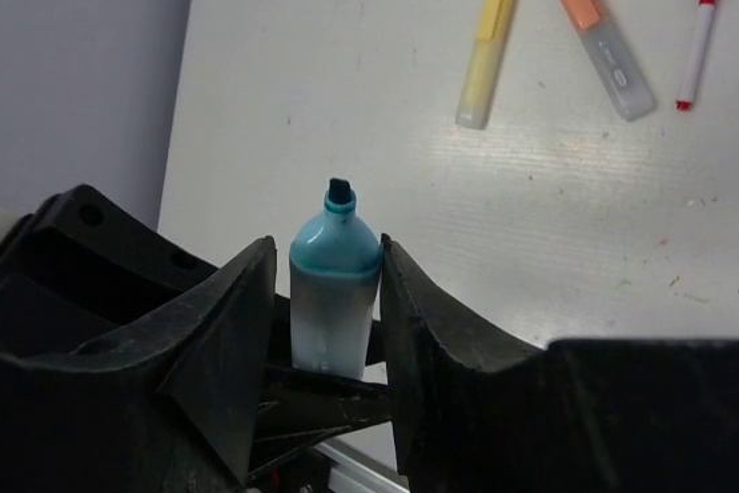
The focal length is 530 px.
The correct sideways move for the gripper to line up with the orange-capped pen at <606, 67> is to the right.
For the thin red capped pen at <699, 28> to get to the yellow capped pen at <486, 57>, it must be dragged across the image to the left.
